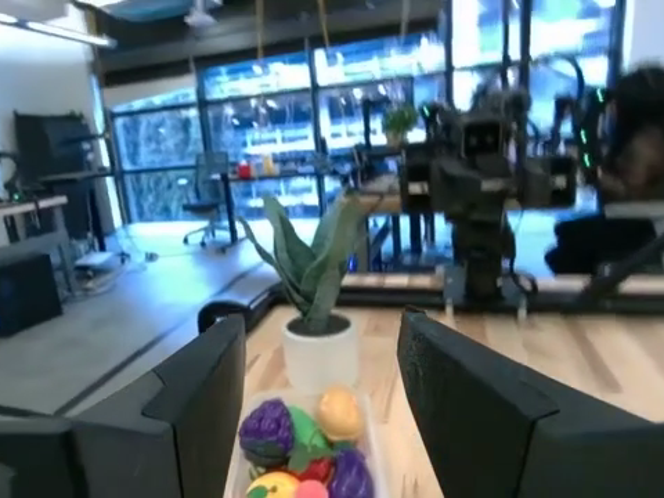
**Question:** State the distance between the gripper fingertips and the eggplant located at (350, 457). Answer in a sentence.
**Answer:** The gap from the gripper tips to the eggplant located at (350, 457) is around 28.7 cm.

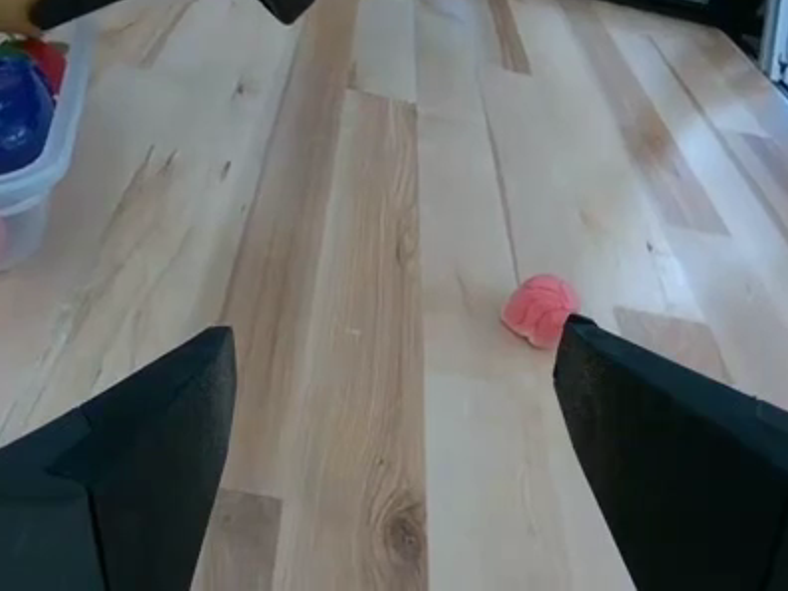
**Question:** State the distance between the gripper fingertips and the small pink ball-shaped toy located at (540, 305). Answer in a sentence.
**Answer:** The gap from the gripper tips to the small pink ball-shaped toy located at (540, 305) is around 16.1 cm.

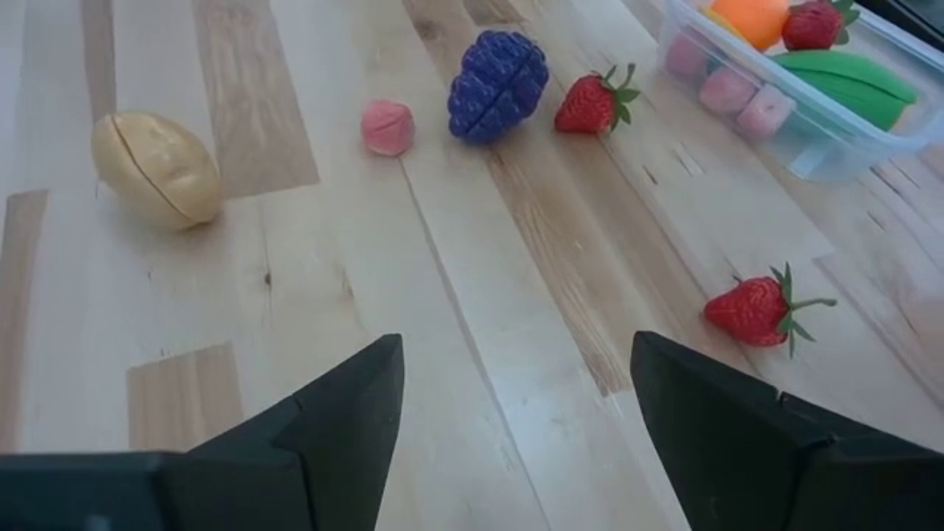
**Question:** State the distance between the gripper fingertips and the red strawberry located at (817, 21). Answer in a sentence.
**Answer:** The gap from the gripper tips to the red strawberry located at (817, 21) is around 32.6 cm.

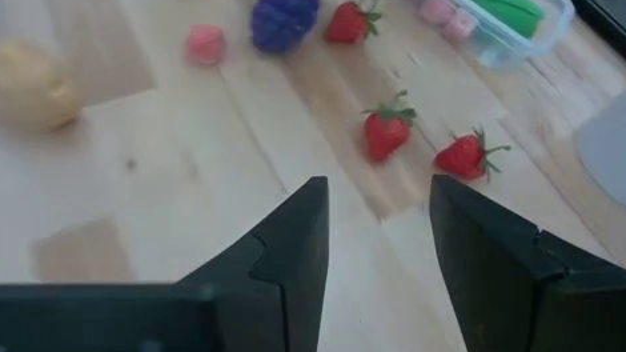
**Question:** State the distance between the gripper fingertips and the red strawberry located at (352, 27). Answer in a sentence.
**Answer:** The gap from the gripper tips to the red strawberry located at (352, 27) is around 26.4 cm.

